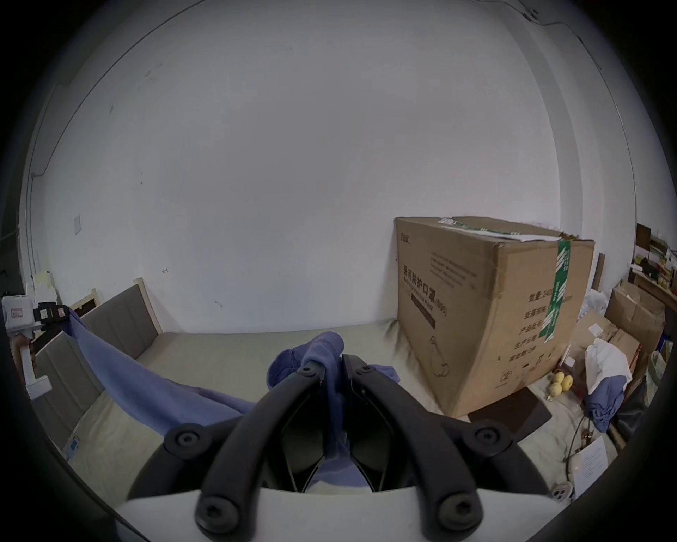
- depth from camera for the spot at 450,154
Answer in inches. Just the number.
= 29.2
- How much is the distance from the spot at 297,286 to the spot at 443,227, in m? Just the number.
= 0.672
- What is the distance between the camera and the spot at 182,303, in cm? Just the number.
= 89.9
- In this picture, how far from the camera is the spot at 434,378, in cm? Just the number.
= 48.9
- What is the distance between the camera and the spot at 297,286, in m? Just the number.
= 0.902
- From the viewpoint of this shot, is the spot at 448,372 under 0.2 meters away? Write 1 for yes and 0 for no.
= 0
